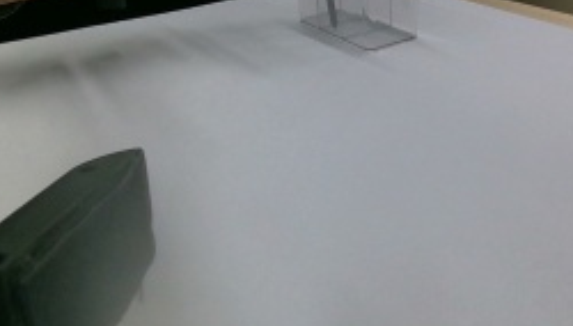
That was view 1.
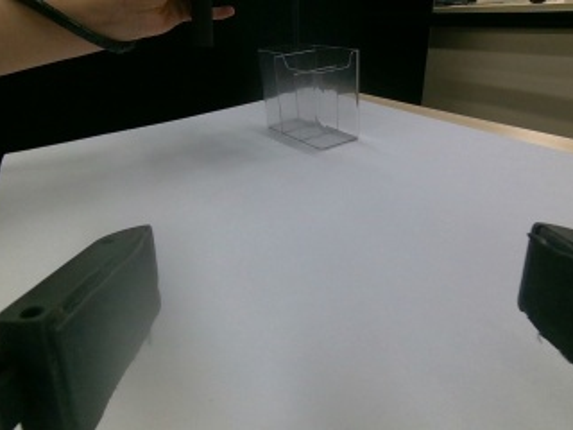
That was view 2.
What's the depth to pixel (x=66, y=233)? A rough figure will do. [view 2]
33 cm
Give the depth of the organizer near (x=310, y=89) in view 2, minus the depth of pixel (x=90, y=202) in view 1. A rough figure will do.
33 cm
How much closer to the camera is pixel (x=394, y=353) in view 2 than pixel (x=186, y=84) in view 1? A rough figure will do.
23 cm
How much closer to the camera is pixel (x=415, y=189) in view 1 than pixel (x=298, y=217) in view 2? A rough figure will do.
6 cm
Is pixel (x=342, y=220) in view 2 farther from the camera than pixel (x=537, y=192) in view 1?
Yes
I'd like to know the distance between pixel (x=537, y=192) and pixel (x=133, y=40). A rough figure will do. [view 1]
44 cm
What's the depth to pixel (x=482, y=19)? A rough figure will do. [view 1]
47 cm
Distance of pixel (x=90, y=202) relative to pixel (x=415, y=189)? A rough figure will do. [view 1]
21 cm
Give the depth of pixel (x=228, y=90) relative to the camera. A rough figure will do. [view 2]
114 cm
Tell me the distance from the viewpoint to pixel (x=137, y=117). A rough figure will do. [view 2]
110 cm
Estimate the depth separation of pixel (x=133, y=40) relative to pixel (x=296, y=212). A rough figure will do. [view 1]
28 cm
